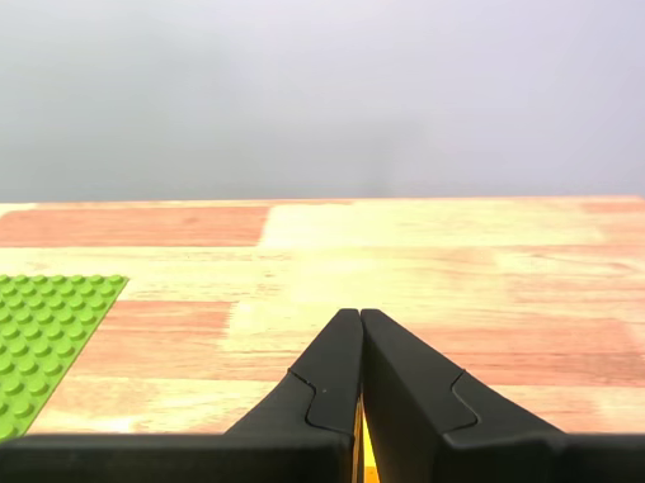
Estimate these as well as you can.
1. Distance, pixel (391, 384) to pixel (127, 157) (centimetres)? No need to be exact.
109 centimetres
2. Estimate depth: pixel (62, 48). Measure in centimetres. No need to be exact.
96 centimetres
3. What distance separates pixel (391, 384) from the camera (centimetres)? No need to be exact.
8 centimetres
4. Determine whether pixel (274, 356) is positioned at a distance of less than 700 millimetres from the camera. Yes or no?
yes
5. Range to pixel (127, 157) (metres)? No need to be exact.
1.06 metres
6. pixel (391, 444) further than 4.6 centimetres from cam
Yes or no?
yes
